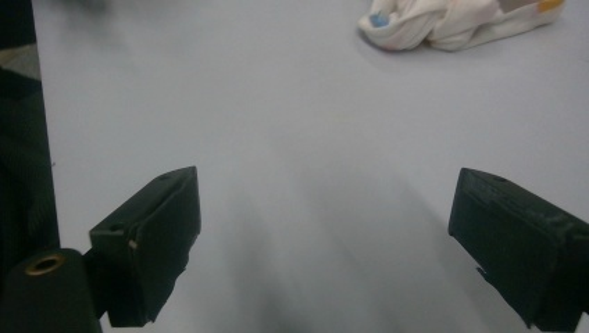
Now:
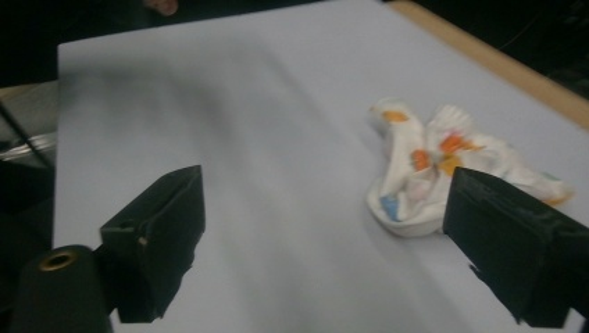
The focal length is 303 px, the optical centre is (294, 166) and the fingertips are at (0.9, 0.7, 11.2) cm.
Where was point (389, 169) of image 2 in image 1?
out of view
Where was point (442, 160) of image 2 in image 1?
out of view
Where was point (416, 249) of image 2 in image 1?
[410, 62]
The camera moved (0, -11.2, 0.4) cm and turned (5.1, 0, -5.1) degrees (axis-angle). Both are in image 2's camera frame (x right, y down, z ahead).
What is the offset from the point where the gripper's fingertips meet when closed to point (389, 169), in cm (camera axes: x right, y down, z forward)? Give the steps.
In image 1: out of view, so can't triangulate
Depth by eye ≈ 23.8 cm
Right of the camera = (x - centre x) × depth / focal length = (389 - 294) × 23.8 / 303 = 7.5 cm
Down from the camera = (y - centre y) × depth / focal length = (169 - 166) × 23.8 / 303 = 0.2 cm
Offset = (right, down, depth) - fingertips = (7.5, 0.2, 23.8) - (0.9, 0.7, 11.2) = (6.6, -0.5, 12.6) cm
Would closing now pinch that exact spot? no
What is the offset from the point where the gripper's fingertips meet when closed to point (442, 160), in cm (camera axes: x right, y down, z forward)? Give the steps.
In image 1: out of view, so can't triangulate
Depth by eye ≈ 22.1 cm
Right of the camera = (x - centre x) × depth / focal length = (442 - 294) × 22.1 / 303 = 10.8 cm
Down from the camera = (y - centre y) × depth / focal length = (160 - 166) × 22.1 / 303 = -0.4 cm
Offset = (right, down, depth) - fingertips = (10.8, -0.4, 22.1) - (0.9, 0.7, 11.2) = (9.9, -1.1, 10.9) cm
Would closing now pinch that exact spot? no
